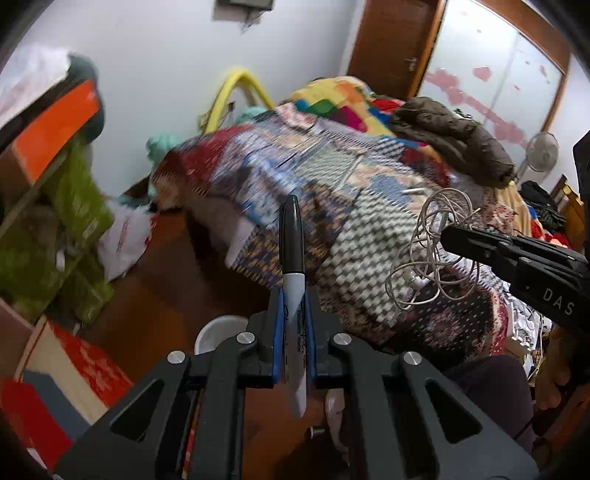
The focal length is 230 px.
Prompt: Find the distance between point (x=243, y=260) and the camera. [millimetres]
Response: 442 mm.

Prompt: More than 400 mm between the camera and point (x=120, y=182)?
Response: Yes.

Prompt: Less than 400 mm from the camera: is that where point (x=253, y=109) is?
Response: No.

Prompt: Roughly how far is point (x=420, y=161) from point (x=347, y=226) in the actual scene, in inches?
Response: 18.6 in.

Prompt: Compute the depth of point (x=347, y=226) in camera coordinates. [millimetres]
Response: 431 mm.

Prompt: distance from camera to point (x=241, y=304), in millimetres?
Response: 749 mm.

